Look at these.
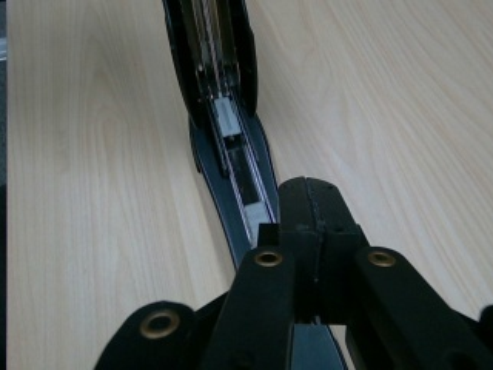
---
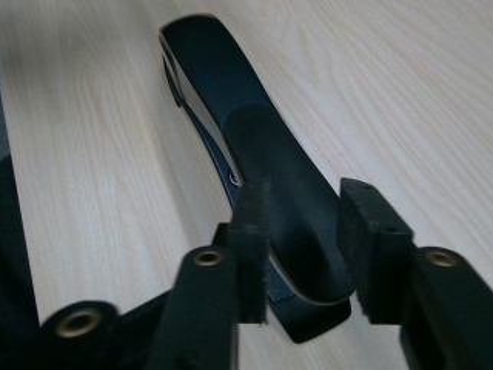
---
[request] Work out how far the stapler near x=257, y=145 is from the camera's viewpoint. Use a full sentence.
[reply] The camera's distance to the stapler near x=257, y=145 comes out to 0.149 m.
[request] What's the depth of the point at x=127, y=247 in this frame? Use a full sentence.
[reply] The camera is separated from the point at x=127, y=247 by 0.227 m.
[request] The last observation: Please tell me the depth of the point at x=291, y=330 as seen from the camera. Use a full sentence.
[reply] The range from the camera to the point at x=291, y=330 is 0.186 m.
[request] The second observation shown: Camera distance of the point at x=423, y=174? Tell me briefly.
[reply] The point at x=423, y=174 is at a depth of 0.230 m.
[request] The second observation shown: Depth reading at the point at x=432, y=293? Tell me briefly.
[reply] The depth of the point at x=432, y=293 is 0.059 m.
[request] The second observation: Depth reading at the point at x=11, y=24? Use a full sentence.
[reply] The z-distance from the camera to the point at x=11, y=24 is 0.329 m.
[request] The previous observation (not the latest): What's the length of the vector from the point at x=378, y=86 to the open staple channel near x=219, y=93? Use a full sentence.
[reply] Measured point to point, the point at x=378, y=86 and the open staple channel near x=219, y=93 are 0.143 m apart.
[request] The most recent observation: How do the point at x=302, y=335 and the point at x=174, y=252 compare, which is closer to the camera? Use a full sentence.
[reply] Looking at the point at x=302, y=335 and the point at x=174, y=252, what sits nearer the lens is the point at x=302, y=335.
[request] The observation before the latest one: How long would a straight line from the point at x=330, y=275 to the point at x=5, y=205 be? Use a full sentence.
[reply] The point at x=5, y=205 lies at a distance from the point at x=330, y=275 of about 0.279 m.
